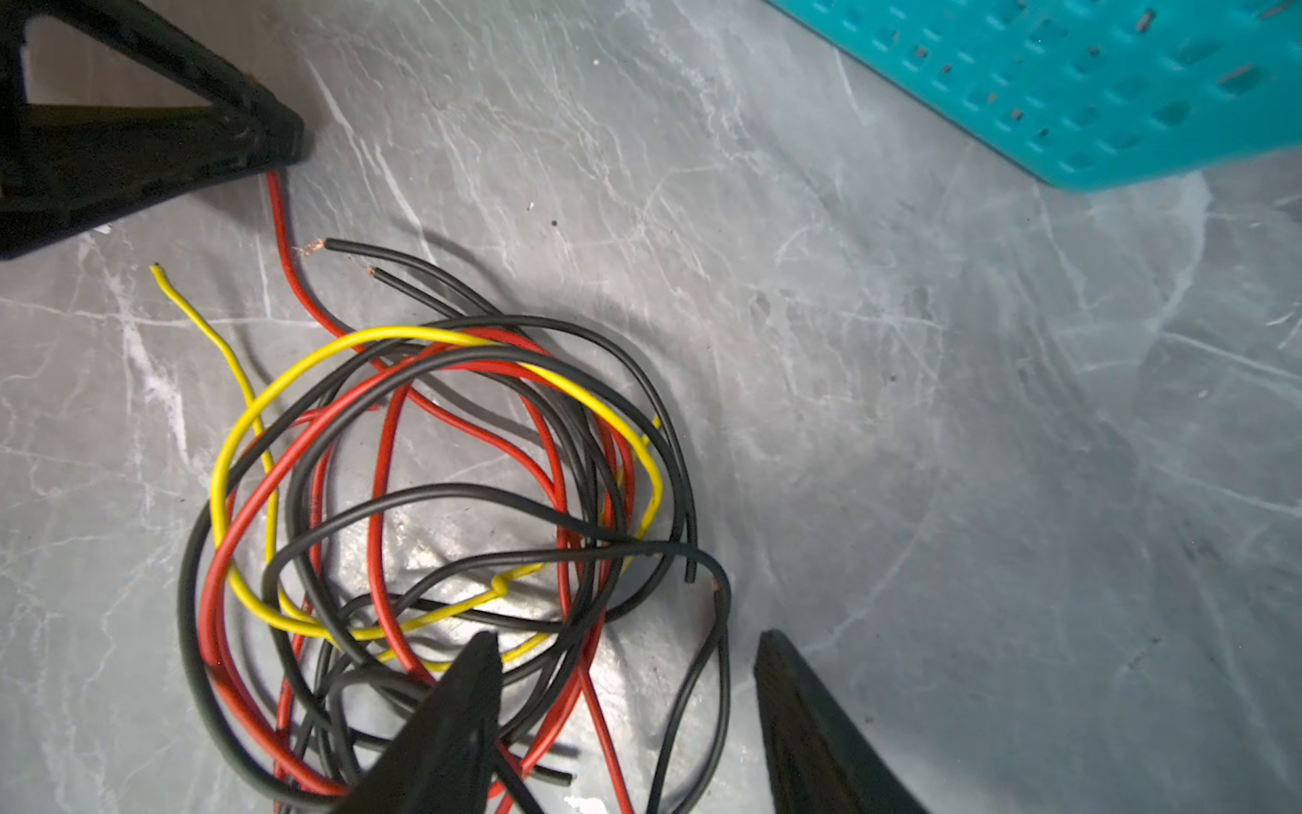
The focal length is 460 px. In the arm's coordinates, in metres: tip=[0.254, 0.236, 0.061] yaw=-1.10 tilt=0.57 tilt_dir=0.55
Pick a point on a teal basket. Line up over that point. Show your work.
Teal basket: pixel (1114, 91)
Going straight down, the gripper lands at: (647, 590)
Offset right in the picture ≈ 0.114 m
Offset up in the picture ≈ 0.119 m
Picture right, in the arm's axes = (cos(yaw), sin(yaw)) = (cos(-1.10), sin(-1.10)) = (0.454, -0.891)
Picture up, in the arm's axes = (-sin(yaw), cos(yaw)) = (0.891, 0.454)
Move = offset right × picture right + offset up × picture up = 0.114 × (0.454, -0.891) + 0.119 × (0.891, 0.454) = (0.158, -0.048) m
Target = tip + move = (0.254, 0.236) + (0.158, -0.048) = (0.412, 0.188) m
Distance to move = √(0.158² + (-0.048)²) = 0.165 m
Lined up before moving (within 0.02 m)? 0.165 ≥ 0.02, so no
